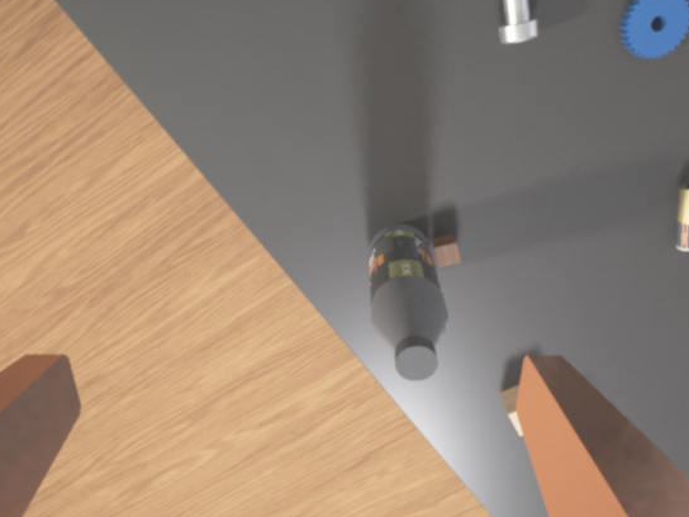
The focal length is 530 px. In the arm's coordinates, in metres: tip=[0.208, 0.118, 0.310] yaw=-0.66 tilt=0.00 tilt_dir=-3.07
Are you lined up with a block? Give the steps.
Block: at (446, 250)
Spot straight below the gripper: (347, 83)
Gap right in the picture: about 0.095 m
Gap up in the picture: about -0.150 m
Picture right, in the arm's axes = (cos(yaw), sin(yaw)) = (cos(-0.66), sin(-0.66)) = (0.790, -0.613)
Picture up, in the arm's axes = (-sin(yaw), cos(yaw)) = (0.613, 0.790)
Move = gap right * picture right + gap up * picture up = 0.095 * (0.790, -0.613) + (-0.150) * (0.613, 0.790) = (-0.017, -0.177) m
Target = tip + move = (0.208, 0.118) + (-0.017, -0.177) = (0.191, -0.059) m
Length of the move = sqrt((-0.017)^2 + (-0.177)^2) = 0.178 m
Lined up (within 0.02 m)? 0.178 >= 0.02, so no
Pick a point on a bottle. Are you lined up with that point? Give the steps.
Bottle: at (407, 299)
Spot straight below the gripper: (347, 83)
Gap right in the picture: about 0.047 m
Gap up in the picture: about -0.139 m
Picture right, in the arm's axes = (cos(yaw), sin(yaw)) = (cos(-0.66), sin(-0.66)) = (0.790, -0.613)
Picture up, in the arm's axes = (-sin(yaw), cos(yaw)) = (0.613, 0.790)
Move = gap right * picture right + gap up * picture up = 0.047 * (0.790, -0.613) + (-0.139) * (0.613, 0.790) = (-0.048, -0.139) m
Target = tip + move = (0.208, 0.118) + (-0.048, -0.139) = (0.160, -0.021) m
Length of the move = sqrt((-0.048)^2 + (-0.139)^2) = 0.147 m
Lined up (within 0.02 m)? 0.147 >= 0.02, so no
